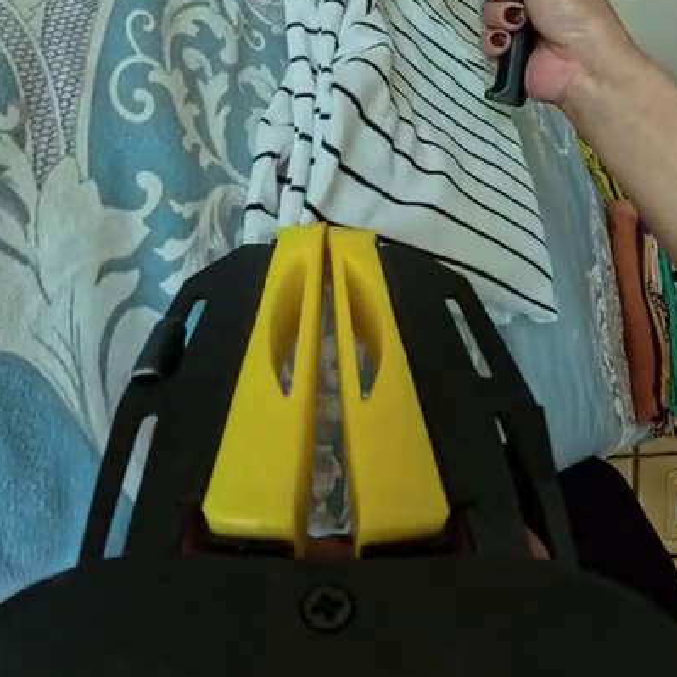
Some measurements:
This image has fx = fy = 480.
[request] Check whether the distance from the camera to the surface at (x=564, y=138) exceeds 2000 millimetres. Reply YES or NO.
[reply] NO
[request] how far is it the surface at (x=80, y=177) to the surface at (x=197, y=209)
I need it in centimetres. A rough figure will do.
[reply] about 7 centimetres
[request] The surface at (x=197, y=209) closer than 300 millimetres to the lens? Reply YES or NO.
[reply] YES
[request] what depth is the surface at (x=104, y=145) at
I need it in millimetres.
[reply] about 222 millimetres
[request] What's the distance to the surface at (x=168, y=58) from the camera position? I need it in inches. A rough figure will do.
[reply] about 10 inches
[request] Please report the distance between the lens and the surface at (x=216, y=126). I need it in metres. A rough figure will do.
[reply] about 0.28 metres
